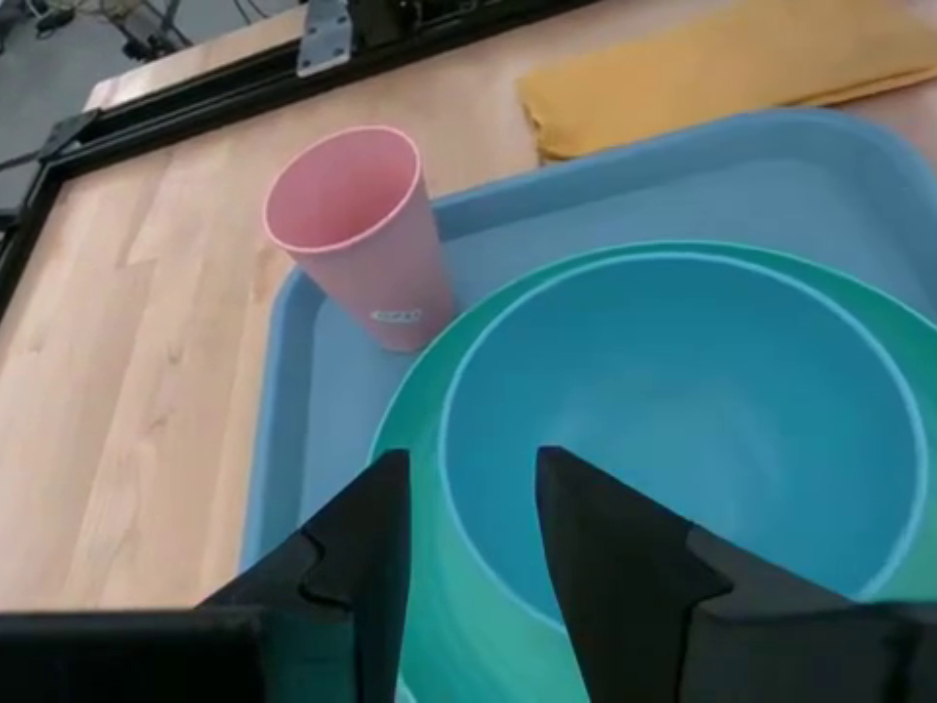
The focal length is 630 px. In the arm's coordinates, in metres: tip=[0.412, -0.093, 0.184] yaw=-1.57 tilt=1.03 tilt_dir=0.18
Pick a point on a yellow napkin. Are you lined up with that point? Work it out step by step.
Yellow napkin: at (770, 51)
Where the gripper would land if it went straight down: (573, 678)
Error right in the image ≈ 0.183 m
Error up in the image ≈ 0.351 m
Image right, in the arm's axes = (cos(yaw), sin(yaw)) = (cos(-1.57), sin(-1.57)) = (0.001, -1.000)
Image up, in the arm's axes = (-sin(yaw), cos(yaw)) = (1.000, 0.001)
Move = error right × image right + error up × image up = 0.183 × (0.001, -1.000) + 0.351 × (1.000, 0.001) = (0.351, -0.183) m
Target = tip + move = (0.412, -0.093) + (0.351, -0.183) = (0.763, -0.276) m
Length of the move = √(0.351² + (-0.183)²) = 0.396 m
Lined up (within 0.02 m)? 0.396 ≥ 0.02, so no
